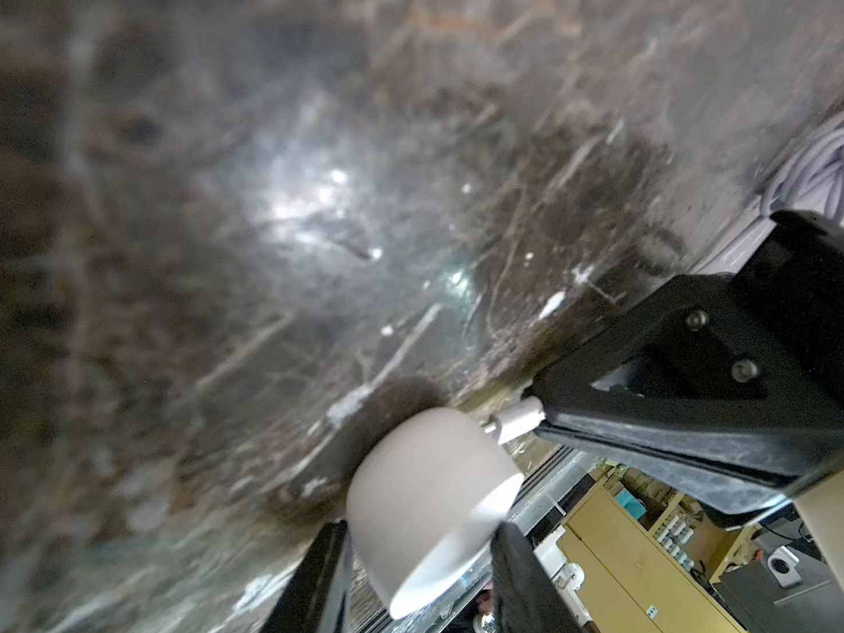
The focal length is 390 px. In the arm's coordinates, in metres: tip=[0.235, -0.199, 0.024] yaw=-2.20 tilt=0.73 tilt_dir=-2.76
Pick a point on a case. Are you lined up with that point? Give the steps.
Case: at (424, 505)
Going straight down, the gripper lands at: (418, 541)
Error right in the picture ≈ 0.001 m
Error up in the picture ≈ 0.026 m
Picture right, in the arm's axes = (cos(yaw), sin(yaw)) = (cos(-2.20), sin(-2.20)) = (-0.589, -0.808)
Picture up, in the arm's axes = (-sin(yaw), cos(yaw)) = (0.808, -0.589)
Move = error right · picture right + error up · picture up = 0.001 · (-0.589, -0.808) + 0.026 · (0.808, -0.589) = (0.020, -0.016) m
New position = tip + move = (0.235, -0.199) + (0.020, -0.016) = (0.255, -0.215) m
Length of the move = √(0.020² + (-0.016)²) = 0.026 m
Lined up (within 0.02 m)? 0.026 ≥ 0.02, so no
